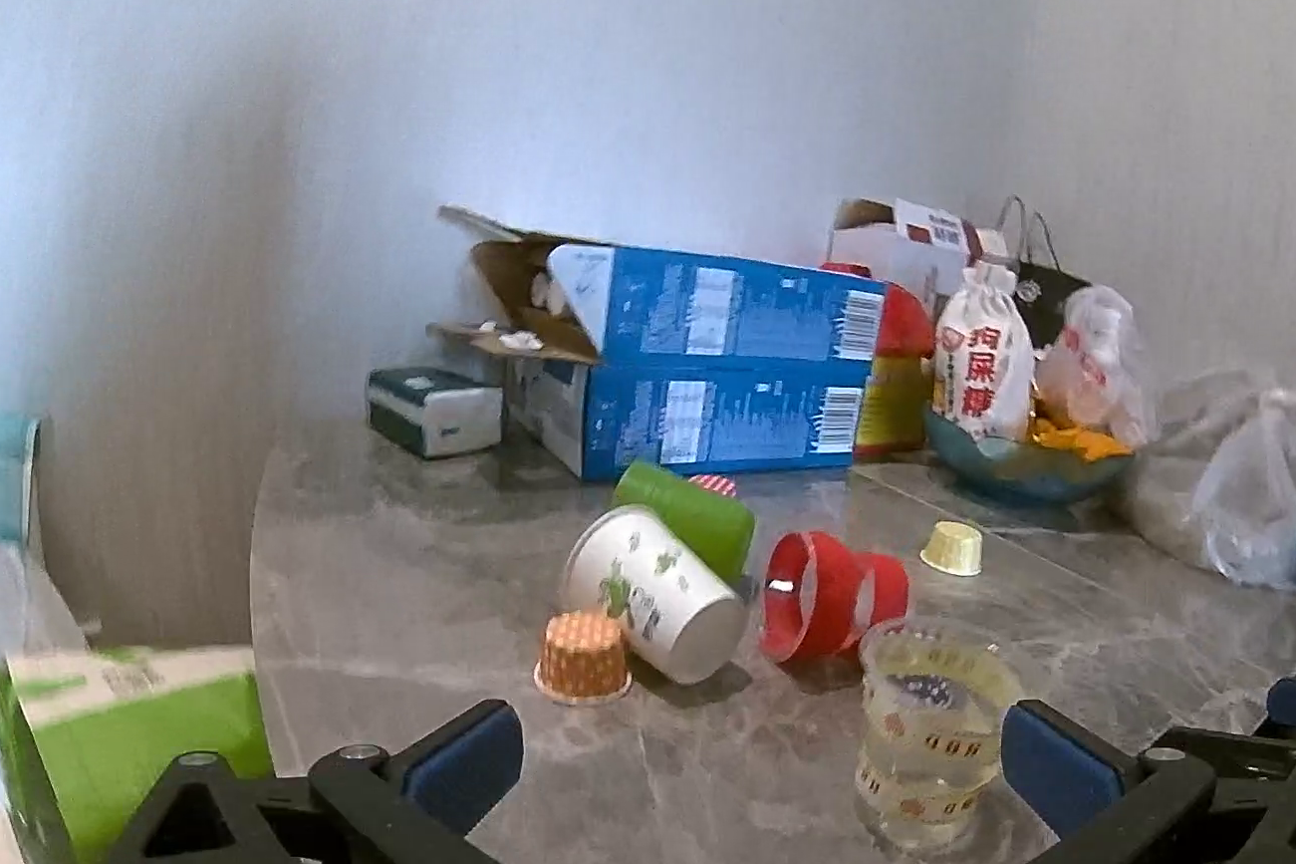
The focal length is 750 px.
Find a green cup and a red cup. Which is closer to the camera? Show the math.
Green cup: at (687, 501), depth ≈ 44.8 cm
Red cup: at (827, 592), depth ≈ 37.3 cm
Comparison: 37.3 < 44.8
Closer: red cup
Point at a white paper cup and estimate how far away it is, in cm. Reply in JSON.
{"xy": [656, 592], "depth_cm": 35.7}
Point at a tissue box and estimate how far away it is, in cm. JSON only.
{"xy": [431, 412], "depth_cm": 62.6}
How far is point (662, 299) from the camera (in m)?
0.600
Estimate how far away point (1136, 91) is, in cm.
93.3
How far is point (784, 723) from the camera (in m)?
0.352
